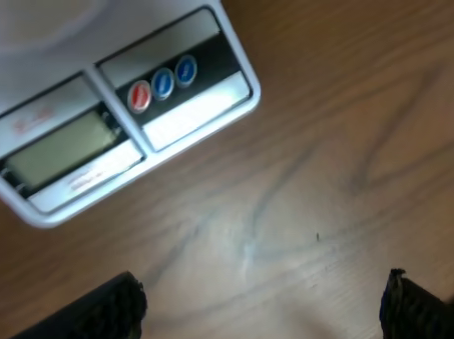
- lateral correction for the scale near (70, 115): Left.
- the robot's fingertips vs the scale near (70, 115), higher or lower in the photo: Lower.
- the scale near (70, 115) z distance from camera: 168 mm.
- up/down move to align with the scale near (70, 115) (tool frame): 29 mm up.
